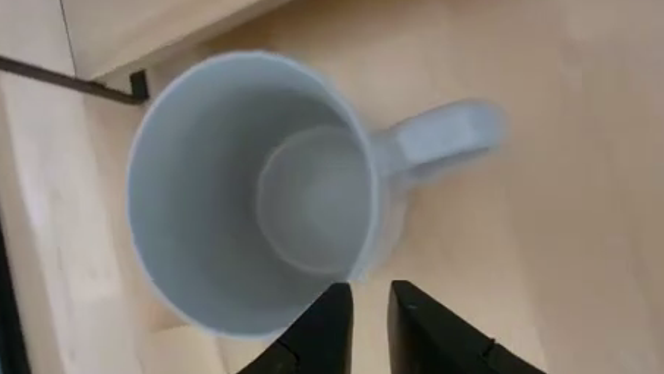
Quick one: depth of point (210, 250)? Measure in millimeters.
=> 217 mm.
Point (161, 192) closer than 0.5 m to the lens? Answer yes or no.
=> Yes.
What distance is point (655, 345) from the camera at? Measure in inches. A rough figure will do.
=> 8 in.
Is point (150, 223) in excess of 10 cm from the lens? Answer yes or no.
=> Yes.
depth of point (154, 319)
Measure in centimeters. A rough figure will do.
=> 29 cm.
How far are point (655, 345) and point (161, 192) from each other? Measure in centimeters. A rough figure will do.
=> 22 cm.
